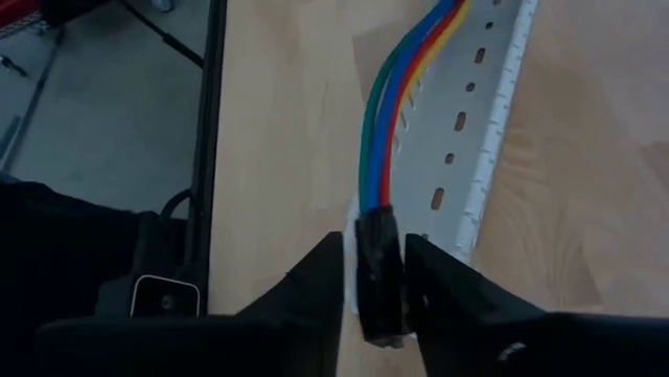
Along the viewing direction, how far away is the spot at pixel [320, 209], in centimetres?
roughly 21.3 cm
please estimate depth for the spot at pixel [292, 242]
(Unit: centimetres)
roughly 21.1 cm
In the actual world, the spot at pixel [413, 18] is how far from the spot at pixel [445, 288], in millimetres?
roughly 229 mm
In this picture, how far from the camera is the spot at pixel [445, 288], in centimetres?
roughly 6.9 cm
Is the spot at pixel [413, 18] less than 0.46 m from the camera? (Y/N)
Y
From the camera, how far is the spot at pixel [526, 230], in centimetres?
roughly 16.7 cm
